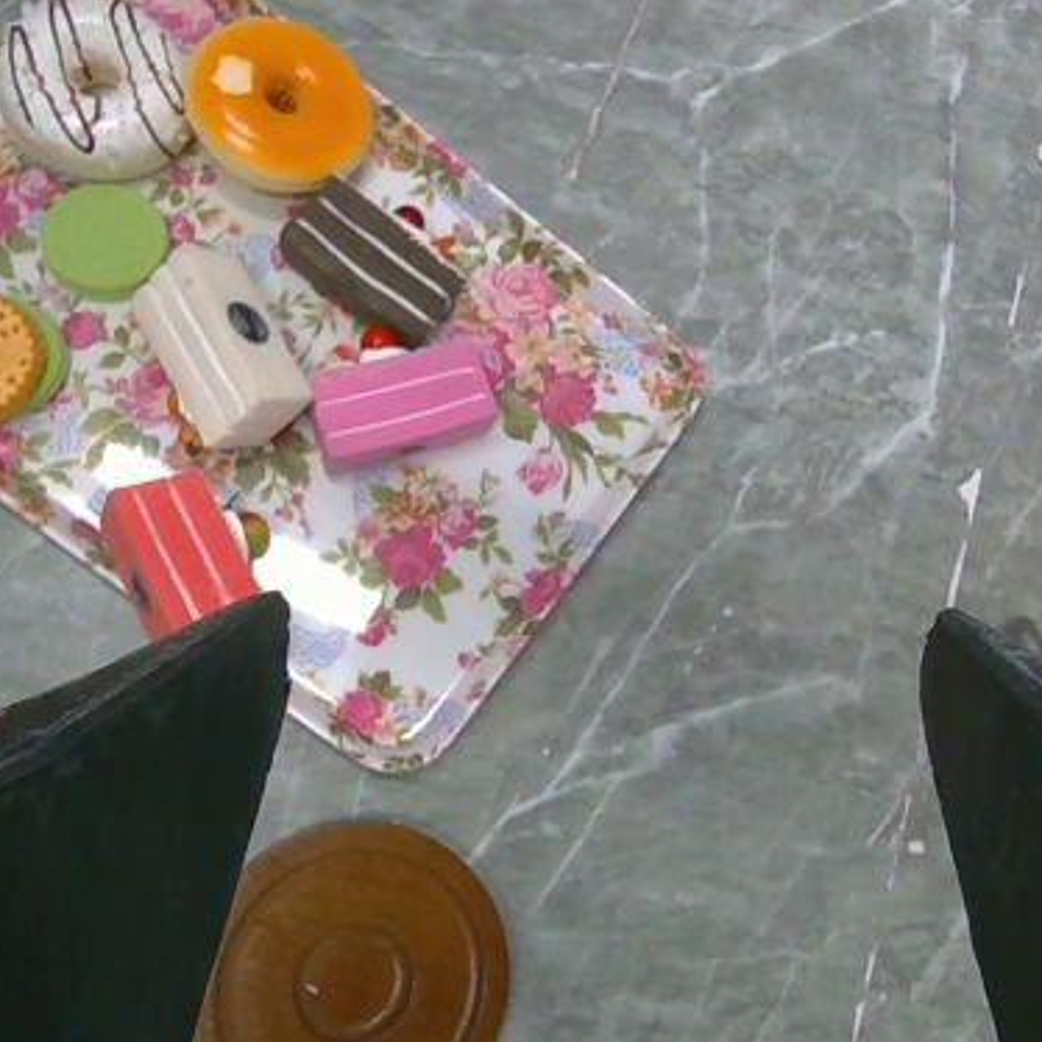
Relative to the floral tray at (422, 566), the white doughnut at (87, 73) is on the left in the image.
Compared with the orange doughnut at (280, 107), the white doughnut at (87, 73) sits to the left in the photo.
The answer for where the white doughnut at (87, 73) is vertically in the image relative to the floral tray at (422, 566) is up.
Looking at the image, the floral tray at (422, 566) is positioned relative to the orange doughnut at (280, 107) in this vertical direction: down.
